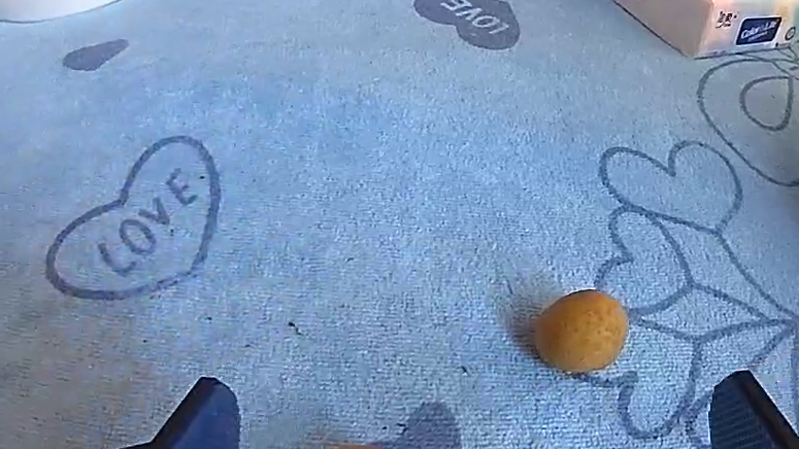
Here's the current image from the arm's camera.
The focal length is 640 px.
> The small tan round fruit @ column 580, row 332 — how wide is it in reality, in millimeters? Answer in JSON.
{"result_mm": 28}
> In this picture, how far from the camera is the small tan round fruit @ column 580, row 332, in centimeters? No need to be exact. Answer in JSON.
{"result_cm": 18}
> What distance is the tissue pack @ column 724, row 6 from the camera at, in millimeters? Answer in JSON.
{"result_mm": 369}
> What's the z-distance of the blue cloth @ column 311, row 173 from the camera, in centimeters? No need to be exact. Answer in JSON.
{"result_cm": 24}
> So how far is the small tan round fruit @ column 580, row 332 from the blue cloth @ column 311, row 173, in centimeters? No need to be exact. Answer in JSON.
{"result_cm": 12}
